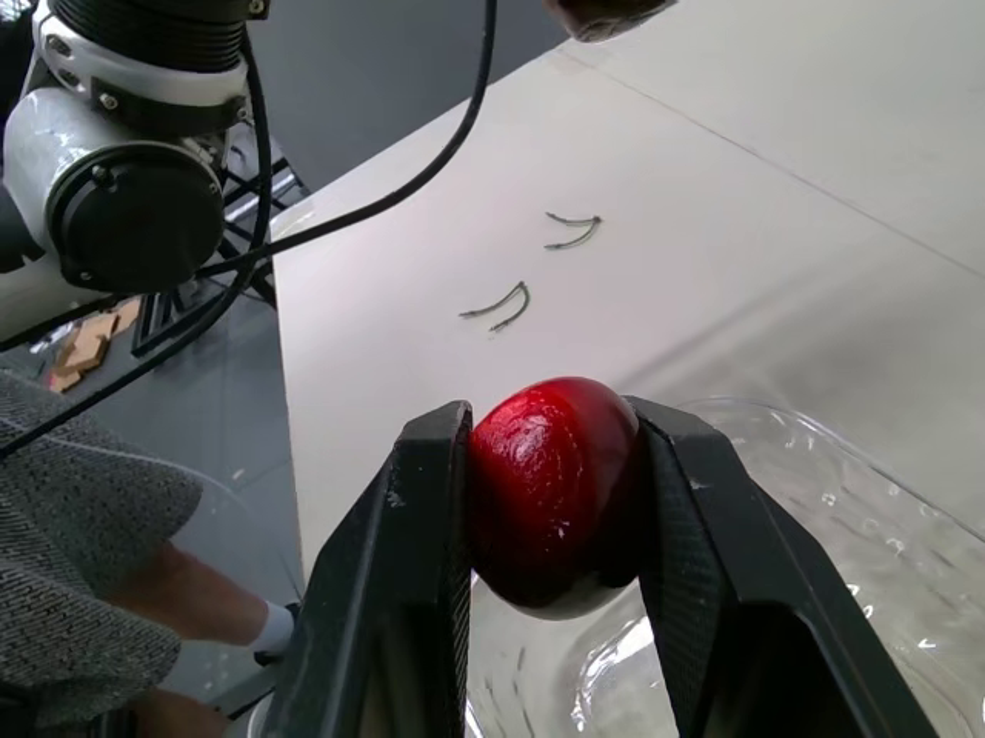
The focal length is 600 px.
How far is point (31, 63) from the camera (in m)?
0.211
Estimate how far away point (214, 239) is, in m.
0.249
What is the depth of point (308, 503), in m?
0.393
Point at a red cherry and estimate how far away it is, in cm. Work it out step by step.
Pixel: (559, 475)
Edges: (548, 618), (564, 379)
Size in the image = √((564 − 548)² + (618 − 379)²) = 240 px
Actual size ≈ 3.3 cm
Distance from the camera = focal length × actual size / size in the image = 600 × 3.3 / 240 = 8.2 cm
